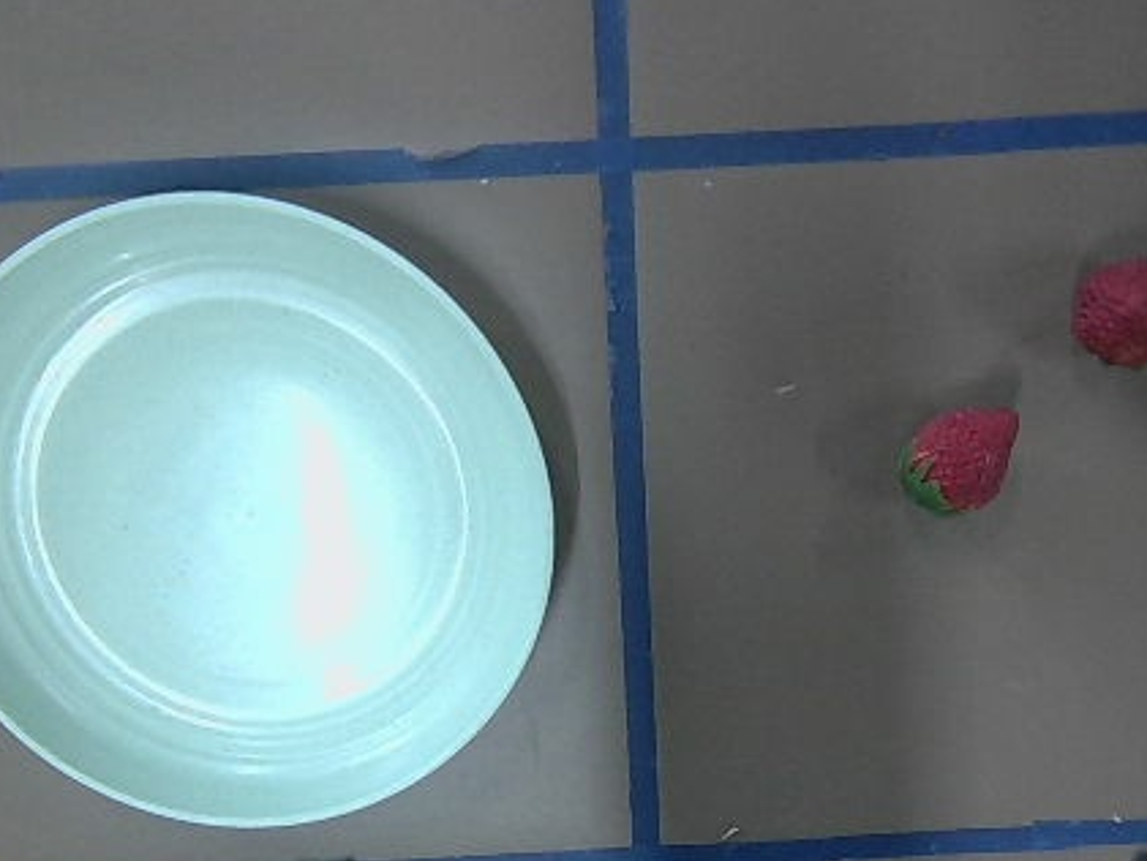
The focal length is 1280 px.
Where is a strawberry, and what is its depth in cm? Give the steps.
Location: (960, 456)
Endpoints: (903, 461), (1006, 461)
Span in pixels = 1006 − 903 = 103 px
Physical span ≈ 3.1 cm
Distance from the camera = focal length × physical span / span in pixels = 1280 × 3.1 / 103 = 38.5 cm
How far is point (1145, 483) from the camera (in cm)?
42.3
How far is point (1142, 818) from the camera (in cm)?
45.8
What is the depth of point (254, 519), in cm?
41.4
